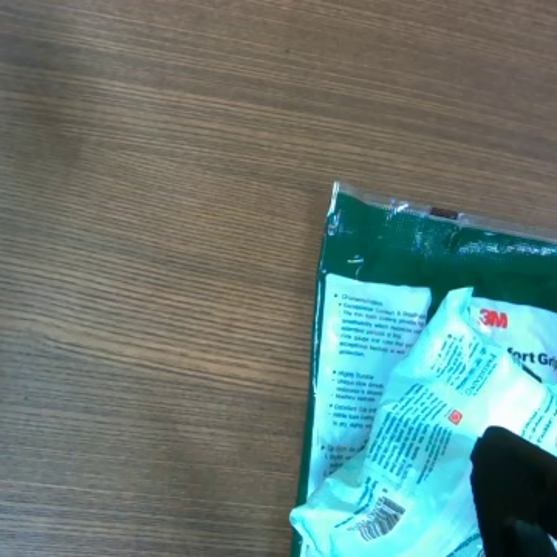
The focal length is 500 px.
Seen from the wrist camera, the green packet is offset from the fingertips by 0.094 metres right.
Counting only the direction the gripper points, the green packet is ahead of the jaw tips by 0.160 metres.
